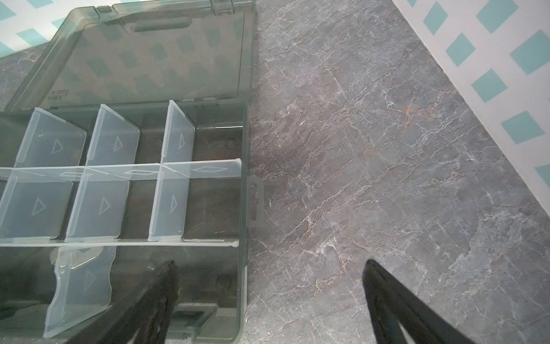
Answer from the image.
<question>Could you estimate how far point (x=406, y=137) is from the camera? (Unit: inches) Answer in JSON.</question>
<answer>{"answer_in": 8.9}</answer>
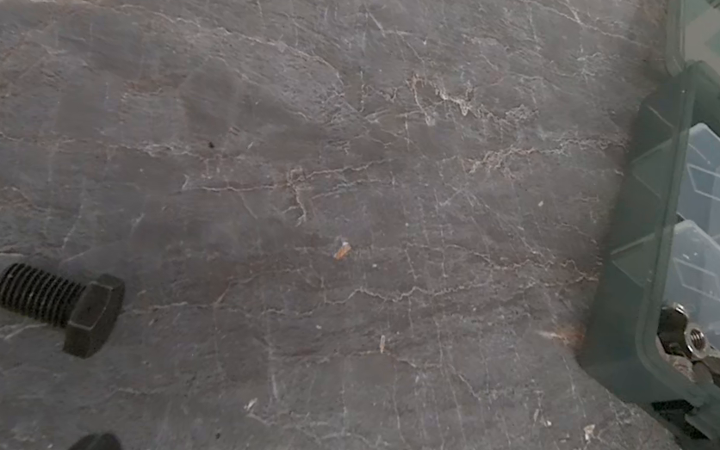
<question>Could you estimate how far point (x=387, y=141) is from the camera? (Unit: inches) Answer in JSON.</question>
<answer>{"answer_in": 10.9}</answer>
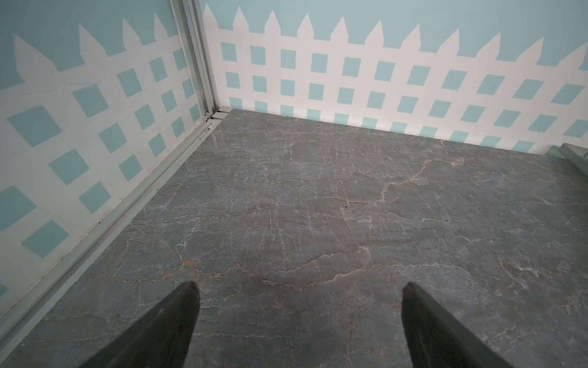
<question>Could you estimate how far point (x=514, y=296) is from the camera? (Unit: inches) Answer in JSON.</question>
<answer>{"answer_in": 7.7}</answer>
